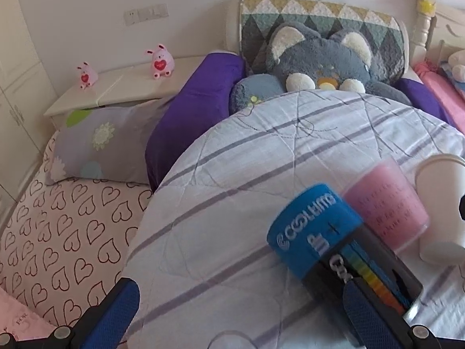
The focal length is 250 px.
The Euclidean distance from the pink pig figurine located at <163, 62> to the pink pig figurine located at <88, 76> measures 20.8 inches.
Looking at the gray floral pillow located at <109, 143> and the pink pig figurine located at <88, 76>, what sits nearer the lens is the gray floral pillow.
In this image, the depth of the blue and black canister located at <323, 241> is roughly 5.7 inches.
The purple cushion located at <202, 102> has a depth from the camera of 24.4 inches.
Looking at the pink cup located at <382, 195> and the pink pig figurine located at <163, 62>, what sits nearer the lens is the pink cup.
